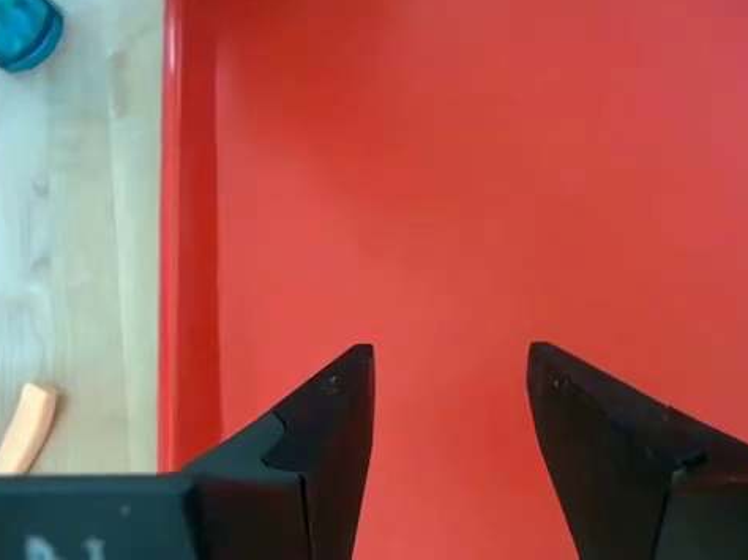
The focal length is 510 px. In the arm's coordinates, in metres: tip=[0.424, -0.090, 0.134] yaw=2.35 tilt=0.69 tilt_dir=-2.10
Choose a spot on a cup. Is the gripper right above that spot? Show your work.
Cup: at (0, 24)
Spot straight below the gripper: (494, 409)
Offset right in the image ≈ -0.306 m
Offset up in the image ≈ 0.246 m
Image right, in the arm's axes = (cos(yaw), sin(yaw)) = (cos(2.35), sin(2.35)) = (-0.703, 0.711)
Image up, in the arm's axes = (-sin(yaw), cos(yaw)) = (-0.711, -0.703)
Move = offset right × image right + offset up × image up = -0.306 × (-0.703, 0.711) + 0.246 × (-0.711, -0.703) = (0.040, -0.391) m
Goal = tip + move = (0.424, -0.090) + (0.040, -0.391) = (0.464, -0.481) m
Distance to move = √(0.040² + (-0.391)²) = 0.393 m
Lined up (within 0.02 m)? 0.393 ≥ 0.02, so no
